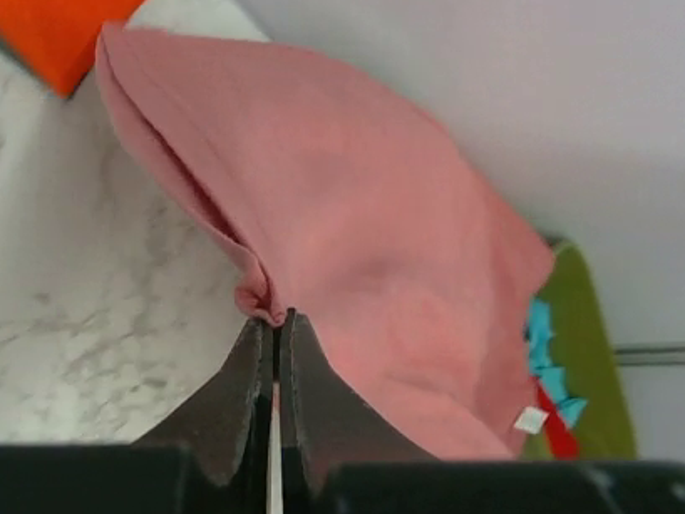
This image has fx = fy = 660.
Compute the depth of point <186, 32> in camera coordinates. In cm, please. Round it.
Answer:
I'd estimate 65 centimetres.
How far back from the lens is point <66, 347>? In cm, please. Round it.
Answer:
It's about 51 centimetres away.
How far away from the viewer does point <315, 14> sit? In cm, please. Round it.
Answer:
Roughly 70 centimetres.
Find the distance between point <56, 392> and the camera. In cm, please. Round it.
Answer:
Roughly 49 centimetres.
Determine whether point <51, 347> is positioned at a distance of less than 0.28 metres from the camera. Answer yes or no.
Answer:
No
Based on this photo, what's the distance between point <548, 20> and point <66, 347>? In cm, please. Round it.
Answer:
About 53 centimetres, straight-line.
